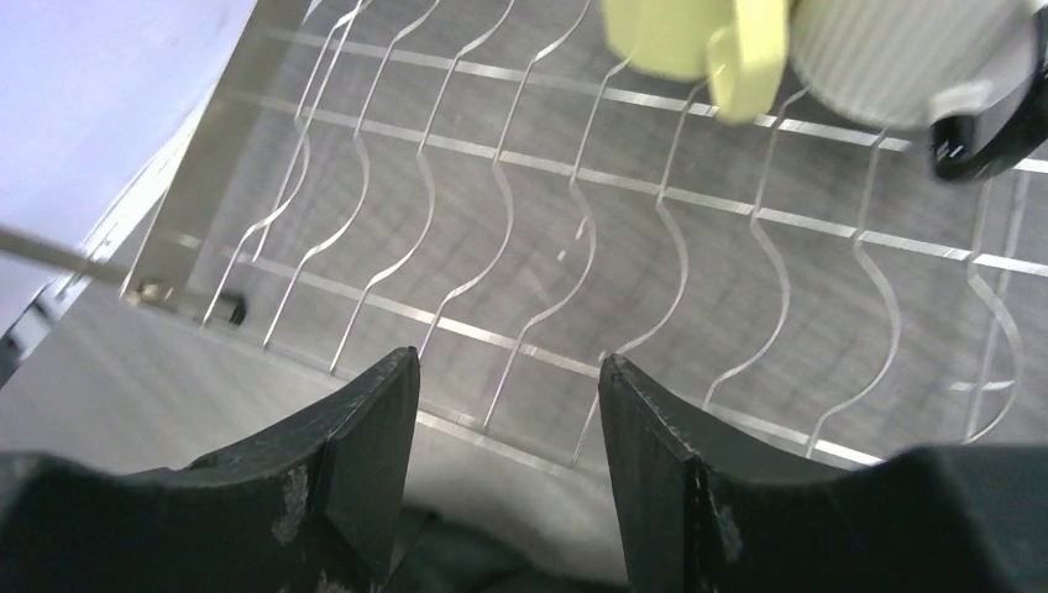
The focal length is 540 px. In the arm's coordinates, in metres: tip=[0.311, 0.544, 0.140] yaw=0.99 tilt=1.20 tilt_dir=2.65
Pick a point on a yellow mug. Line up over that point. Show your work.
Yellow mug: pixel (686, 40)
Going straight down, the gripper lands at: (564, 413)
Error right in the image ≈ 0.064 m
Error up in the image ≈ 0.134 m
Image right, in the arm's axes = (cos(yaw), sin(yaw)) = (cos(0.99), sin(0.99)) = (0.549, 0.836)
Image up, in the arm's axes = (-sin(yaw), cos(yaw)) = (-0.836, 0.549)
Move = error right * image right + error up * image up = 0.064 * (0.549, 0.836) + 0.134 * (-0.836, 0.549) = (-0.077, 0.127) m
New position = tip + move = (0.311, 0.544) + (-0.077, 0.127) = (0.234, 0.671) m
Distance to move = sqrt((-0.077)^2 + 0.127^2) = 0.149 m
Lined up to begin with (within 0.02 m)? 0.149 >= 0.02, so no
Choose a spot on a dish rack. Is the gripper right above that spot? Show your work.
Dish rack: pixel (478, 198)
Going straight down, the gripper lands at: (564, 413)
Error right in the image ≈ -0.043 m
Error up in the image ≈ 0.117 m
Image right, in the arm's axes = (cos(yaw), sin(yaw)) = (cos(0.99), sin(0.99)) = (0.549, 0.836)
Image up, in the arm's axes = (-sin(yaw), cos(yaw)) = (-0.836, 0.549)
Move = error right * image right + error up * image up = -0.043 * (0.549, 0.836) + 0.117 * (-0.836, 0.549) = (-0.121, 0.028) m
New position = tip + move = (0.311, 0.544) + (-0.121, 0.028) = (0.190, 0.572) m
Distance to move = sqrt((-0.121)^2 + 0.028^2) = 0.124 m
Lined up (within 0.02 m)? 0.124 >= 0.02, so no
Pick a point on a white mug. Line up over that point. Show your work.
White mug: pixel (907, 64)
Going straight down, the gripper lands at: (564, 413)
Error right in the image ≈ 0.131 m
Error up in the image ≈ 0.101 m
Image right, in the arm's axes = (cos(yaw), sin(yaw)) = (cos(0.99), sin(0.99)) = (0.549, 0.836)
Image up, in the arm's axes = (-sin(yaw), cos(yaw)) = (-0.836, 0.549)
Move = error right * image right + error up * image up = 0.131 * (0.549, 0.836) + 0.101 * (-0.836, 0.549) = (-0.013, 0.165) m
New position = tip + move = (0.311, 0.544) + (-0.013, 0.165) = (0.298, 0.709) m
Distance to move = sqrt((-0.013)^2 + 0.165^2) = 0.166 m
Lined up to begin with (within 0.02 m)? 0.166 >= 0.02, so no
